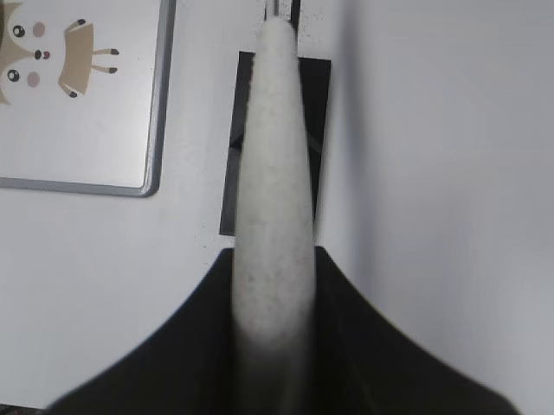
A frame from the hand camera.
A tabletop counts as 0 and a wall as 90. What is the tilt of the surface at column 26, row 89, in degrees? 0°
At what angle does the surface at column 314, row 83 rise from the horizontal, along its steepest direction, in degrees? 0°
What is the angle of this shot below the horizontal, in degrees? 88°
